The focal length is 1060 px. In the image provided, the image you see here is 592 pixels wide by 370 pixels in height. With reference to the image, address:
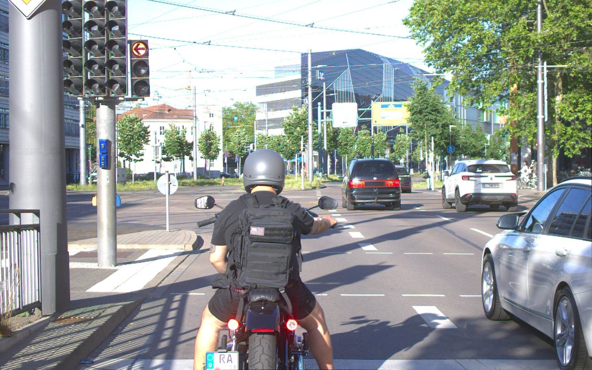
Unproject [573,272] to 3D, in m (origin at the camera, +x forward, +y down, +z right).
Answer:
(7.63, 0.65, 2.02)

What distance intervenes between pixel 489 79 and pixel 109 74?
61.8 metres

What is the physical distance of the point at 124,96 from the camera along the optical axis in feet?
48.6

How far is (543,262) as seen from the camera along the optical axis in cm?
845

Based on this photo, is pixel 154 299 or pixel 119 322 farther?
pixel 154 299

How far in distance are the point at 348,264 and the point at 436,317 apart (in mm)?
5436

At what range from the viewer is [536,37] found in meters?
61.8

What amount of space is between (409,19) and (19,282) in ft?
215

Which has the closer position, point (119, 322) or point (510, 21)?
point (119, 322)

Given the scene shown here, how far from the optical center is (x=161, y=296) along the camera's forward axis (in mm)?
12052

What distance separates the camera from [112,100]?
1489 cm

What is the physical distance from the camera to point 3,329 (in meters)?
8.01

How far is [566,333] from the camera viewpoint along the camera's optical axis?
8.07 meters

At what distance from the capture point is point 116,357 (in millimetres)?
8508

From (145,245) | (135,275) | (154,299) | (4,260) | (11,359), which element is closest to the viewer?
(11,359)

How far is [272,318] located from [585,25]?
58935 mm

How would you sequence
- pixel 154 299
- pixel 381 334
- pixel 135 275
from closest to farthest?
pixel 381 334 < pixel 154 299 < pixel 135 275

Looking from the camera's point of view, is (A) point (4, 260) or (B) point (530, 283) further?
(B) point (530, 283)

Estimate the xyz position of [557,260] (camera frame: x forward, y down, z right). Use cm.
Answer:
(805, 60, 201)

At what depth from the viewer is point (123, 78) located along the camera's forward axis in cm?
1474

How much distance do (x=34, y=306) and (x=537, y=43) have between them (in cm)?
5706

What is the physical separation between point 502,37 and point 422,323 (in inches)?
2136

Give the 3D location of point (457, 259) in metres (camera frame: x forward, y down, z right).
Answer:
(17.29, 1.27, 2.68)
